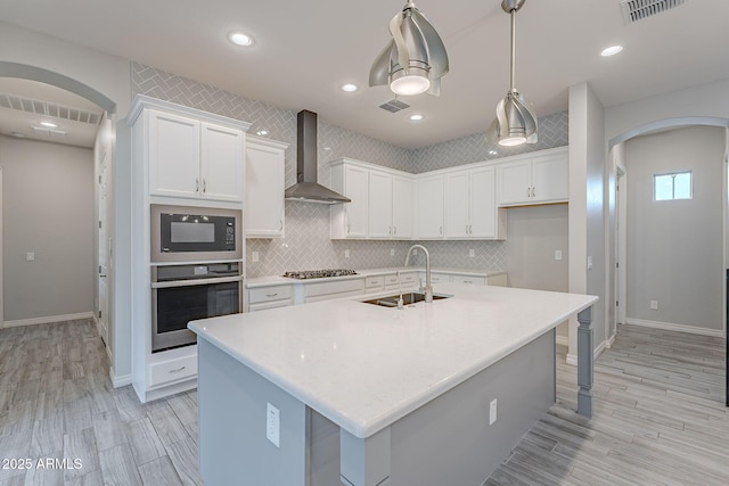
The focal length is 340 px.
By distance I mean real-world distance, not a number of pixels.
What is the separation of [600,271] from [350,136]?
3.64 meters

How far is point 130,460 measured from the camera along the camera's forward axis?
2.03 meters

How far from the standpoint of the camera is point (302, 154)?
4.19 meters

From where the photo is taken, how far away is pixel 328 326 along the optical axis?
5.37 ft

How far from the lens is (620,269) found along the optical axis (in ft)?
17.3

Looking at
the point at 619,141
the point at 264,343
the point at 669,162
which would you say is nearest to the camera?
the point at 264,343

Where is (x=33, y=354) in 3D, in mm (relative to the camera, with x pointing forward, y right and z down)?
(3859, -3775, 1273)

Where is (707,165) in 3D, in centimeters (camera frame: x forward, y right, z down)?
(458, 465, -105)

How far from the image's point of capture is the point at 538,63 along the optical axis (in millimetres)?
3074

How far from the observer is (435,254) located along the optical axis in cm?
565

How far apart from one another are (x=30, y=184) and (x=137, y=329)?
4.24 metres

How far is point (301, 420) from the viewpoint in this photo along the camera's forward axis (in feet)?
3.63

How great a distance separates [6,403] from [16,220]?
12.2ft

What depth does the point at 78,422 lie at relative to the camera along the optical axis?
243 cm

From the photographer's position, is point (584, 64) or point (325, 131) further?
point (325, 131)

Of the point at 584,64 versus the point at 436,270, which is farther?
the point at 436,270

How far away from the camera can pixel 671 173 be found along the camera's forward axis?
488cm

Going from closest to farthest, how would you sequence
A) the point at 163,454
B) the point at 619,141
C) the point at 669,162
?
1. the point at 163,454
2. the point at 619,141
3. the point at 669,162

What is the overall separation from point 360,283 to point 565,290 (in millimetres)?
2605

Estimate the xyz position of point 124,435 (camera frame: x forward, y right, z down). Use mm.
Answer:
(2275, -1613, 1295)

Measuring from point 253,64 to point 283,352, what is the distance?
9.21 ft

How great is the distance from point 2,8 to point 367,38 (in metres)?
2.52

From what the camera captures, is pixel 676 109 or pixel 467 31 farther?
pixel 676 109
